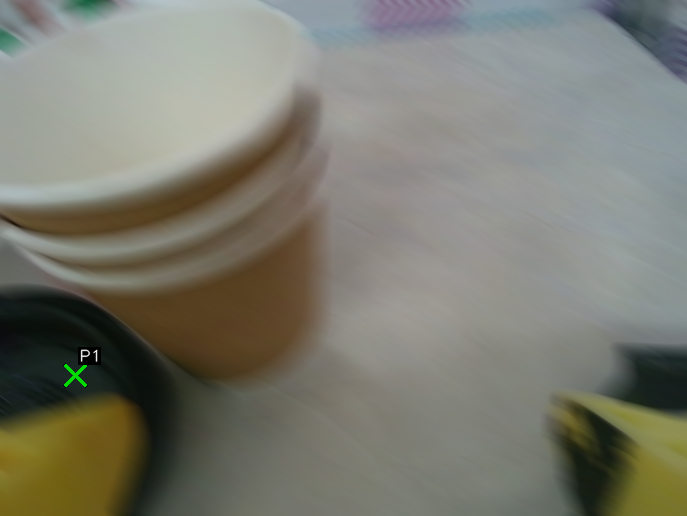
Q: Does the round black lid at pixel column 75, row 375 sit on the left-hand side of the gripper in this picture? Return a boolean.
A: True
